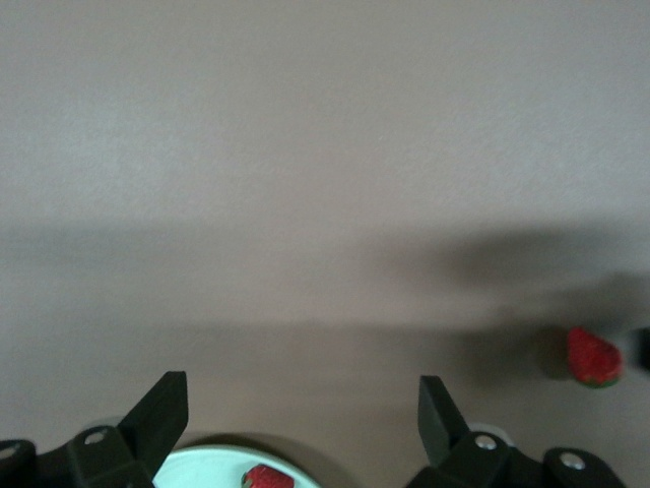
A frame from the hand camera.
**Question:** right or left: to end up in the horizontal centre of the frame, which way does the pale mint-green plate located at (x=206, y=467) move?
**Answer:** right

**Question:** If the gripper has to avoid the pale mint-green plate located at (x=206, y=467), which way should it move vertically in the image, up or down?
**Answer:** up

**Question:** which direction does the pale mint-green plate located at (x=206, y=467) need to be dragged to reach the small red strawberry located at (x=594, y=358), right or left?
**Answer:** right

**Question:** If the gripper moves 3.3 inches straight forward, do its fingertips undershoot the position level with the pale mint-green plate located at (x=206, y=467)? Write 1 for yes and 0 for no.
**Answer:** 1

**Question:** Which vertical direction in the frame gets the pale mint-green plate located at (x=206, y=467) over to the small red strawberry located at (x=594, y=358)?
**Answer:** up

